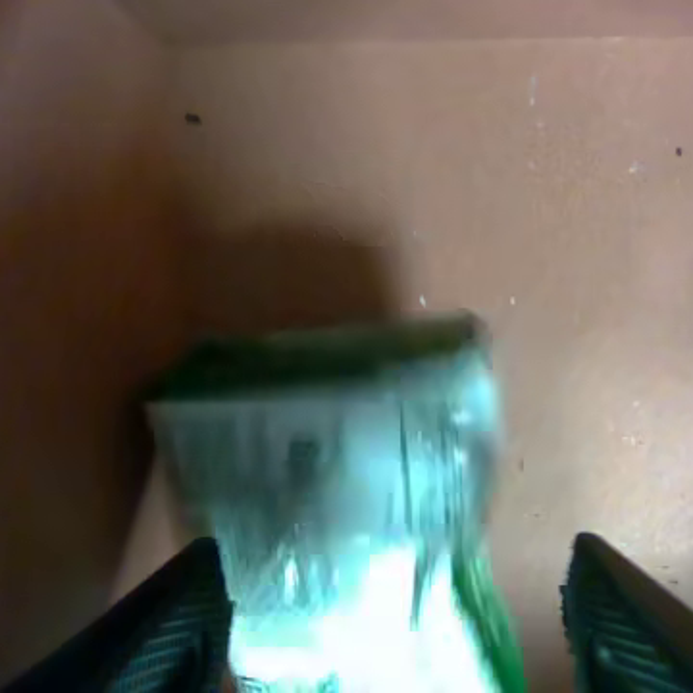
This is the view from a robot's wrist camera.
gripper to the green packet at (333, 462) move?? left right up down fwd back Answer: The fingertips need to go 1.0 centimetres to the left, 1.1 centimetres up and 1.2 centimetres forward.
